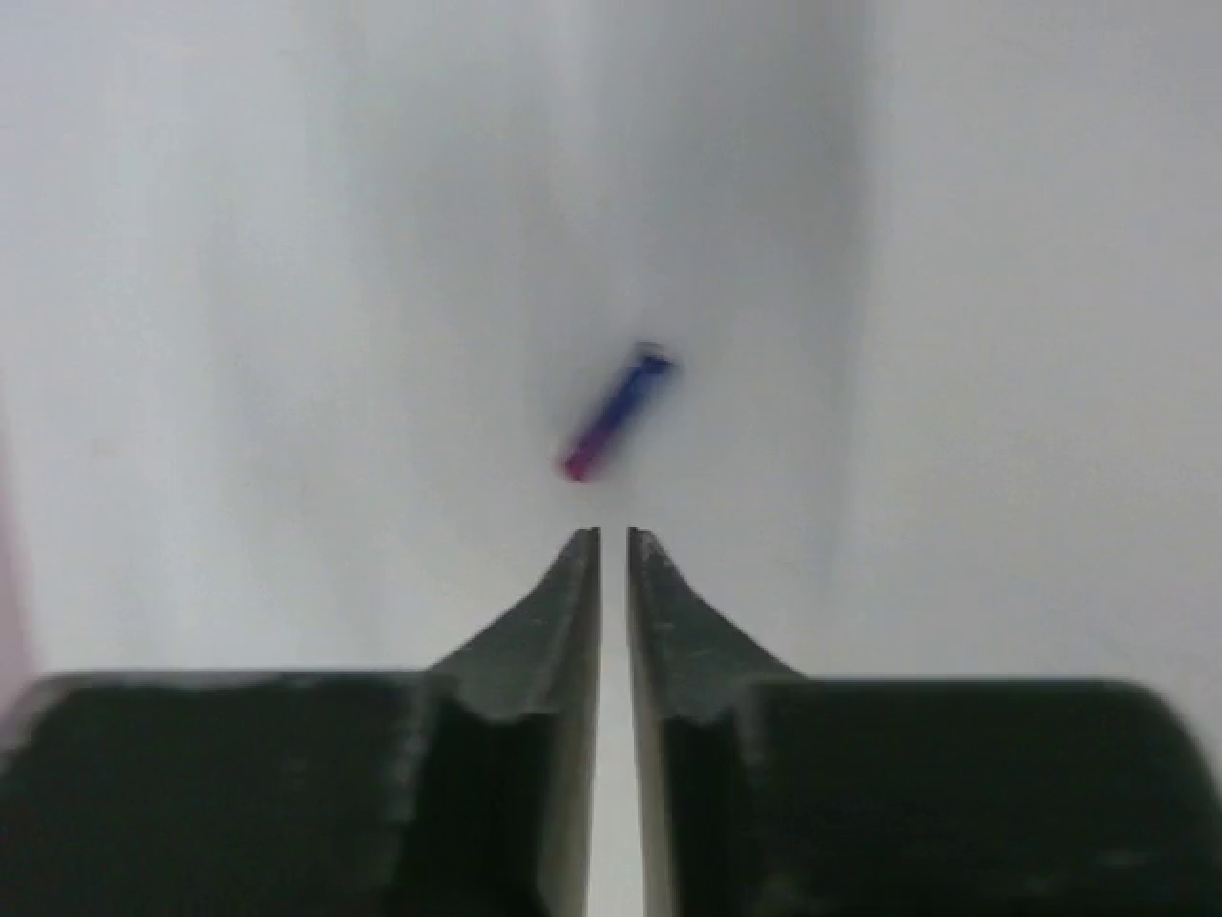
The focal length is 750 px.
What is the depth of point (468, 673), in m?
0.080
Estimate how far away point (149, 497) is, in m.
0.323
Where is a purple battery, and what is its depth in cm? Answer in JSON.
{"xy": [652, 367], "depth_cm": 19.4}
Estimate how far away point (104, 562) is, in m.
0.350
